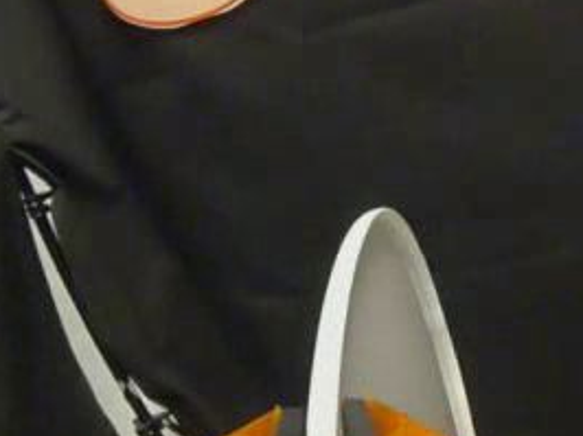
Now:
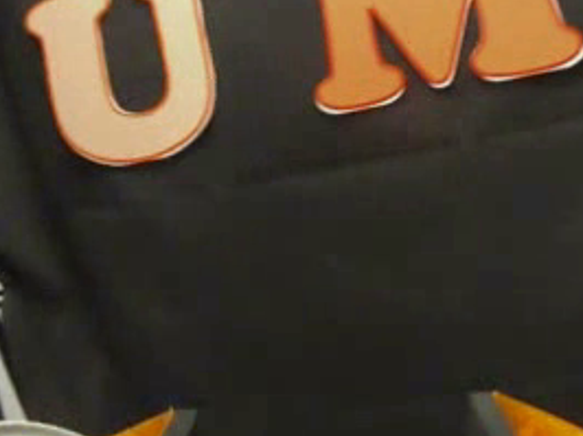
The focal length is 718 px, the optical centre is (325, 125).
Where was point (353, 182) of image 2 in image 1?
[432, 18]
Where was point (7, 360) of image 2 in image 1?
[63, 268]
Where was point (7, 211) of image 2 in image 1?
[48, 102]
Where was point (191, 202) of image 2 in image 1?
[258, 57]
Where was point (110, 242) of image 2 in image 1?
[166, 119]
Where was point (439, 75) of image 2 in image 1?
out of view
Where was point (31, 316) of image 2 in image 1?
[84, 215]
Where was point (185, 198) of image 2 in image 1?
[250, 53]
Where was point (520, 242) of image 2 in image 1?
out of view
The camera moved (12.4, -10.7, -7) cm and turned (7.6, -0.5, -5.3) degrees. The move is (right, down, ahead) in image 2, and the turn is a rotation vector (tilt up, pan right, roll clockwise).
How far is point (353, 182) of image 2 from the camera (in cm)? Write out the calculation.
Same point in image 1: (432, 18)
Lens distortion: too large to triangulate
Estimated depth: about 100.5 cm
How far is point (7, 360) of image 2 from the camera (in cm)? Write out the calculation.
Same point in image 1: (63, 268)
Lens distortion: too large to triangulate
Estimated depth: about 116.8 cm
